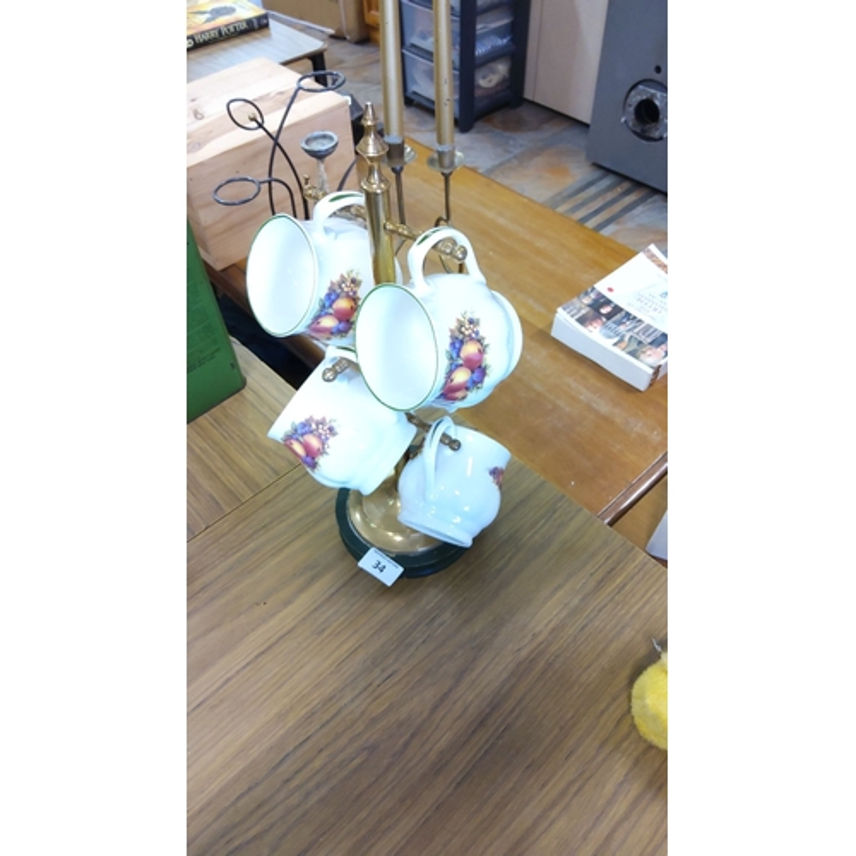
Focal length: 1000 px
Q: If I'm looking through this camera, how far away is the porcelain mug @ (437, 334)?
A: About 61.1 centimeters.
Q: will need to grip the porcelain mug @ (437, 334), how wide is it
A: About 9.9 centimeters.
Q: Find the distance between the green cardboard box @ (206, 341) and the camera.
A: About 86.9 centimeters.
